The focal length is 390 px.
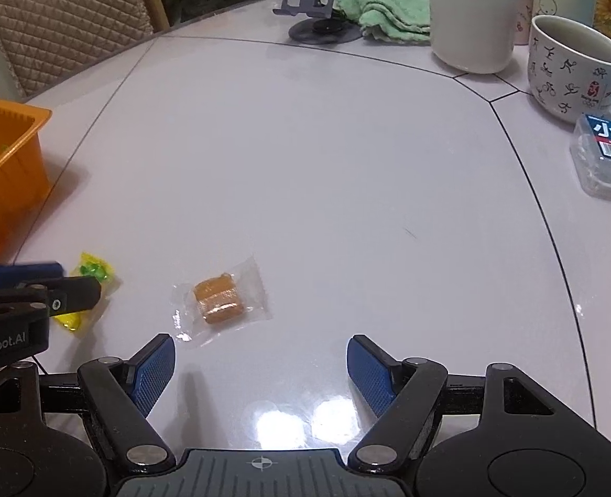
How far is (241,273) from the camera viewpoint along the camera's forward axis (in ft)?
0.69

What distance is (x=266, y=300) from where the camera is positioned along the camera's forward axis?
0.20 meters

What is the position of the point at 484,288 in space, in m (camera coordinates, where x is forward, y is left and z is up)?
(0.189, -0.095, -0.020)

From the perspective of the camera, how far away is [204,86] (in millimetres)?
345

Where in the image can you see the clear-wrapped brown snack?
(218,300)

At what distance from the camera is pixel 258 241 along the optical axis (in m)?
0.22

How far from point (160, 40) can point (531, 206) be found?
48.5cm

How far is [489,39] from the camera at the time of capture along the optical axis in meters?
0.27

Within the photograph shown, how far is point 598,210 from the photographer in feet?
0.68

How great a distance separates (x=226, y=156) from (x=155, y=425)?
18.8cm

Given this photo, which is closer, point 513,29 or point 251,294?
point 251,294

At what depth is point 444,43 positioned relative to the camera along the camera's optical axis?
300 millimetres

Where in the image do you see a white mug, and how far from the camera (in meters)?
(472,22), 0.263 meters

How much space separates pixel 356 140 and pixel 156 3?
795mm

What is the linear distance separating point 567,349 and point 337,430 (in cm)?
12.3

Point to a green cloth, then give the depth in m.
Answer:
[388,14], 0.337 m

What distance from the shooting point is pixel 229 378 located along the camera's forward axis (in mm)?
176

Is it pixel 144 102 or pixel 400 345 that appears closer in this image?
pixel 400 345

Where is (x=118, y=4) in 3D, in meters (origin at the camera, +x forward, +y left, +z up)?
(0.813, 0.485, 0.663)

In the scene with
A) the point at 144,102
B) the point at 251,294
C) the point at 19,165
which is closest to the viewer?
the point at 251,294
